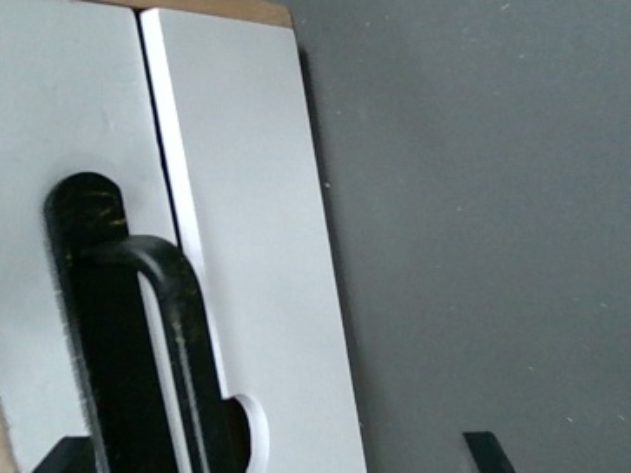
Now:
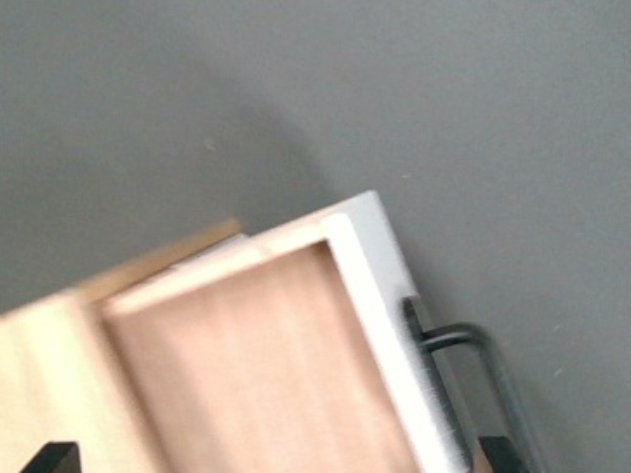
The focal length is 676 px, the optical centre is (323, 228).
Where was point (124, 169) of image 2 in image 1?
out of view
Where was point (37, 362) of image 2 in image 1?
out of view
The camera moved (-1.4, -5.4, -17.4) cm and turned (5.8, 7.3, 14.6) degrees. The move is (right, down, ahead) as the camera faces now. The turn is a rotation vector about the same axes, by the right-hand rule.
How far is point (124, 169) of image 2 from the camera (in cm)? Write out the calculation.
Same point in image 1: out of view, so can't triangulate
Estimated depth: about 52.4 cm
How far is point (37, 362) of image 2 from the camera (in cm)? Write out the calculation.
Same point in image 1: out of view, so can't triangulate
Estimated depth: about 31.8 cm
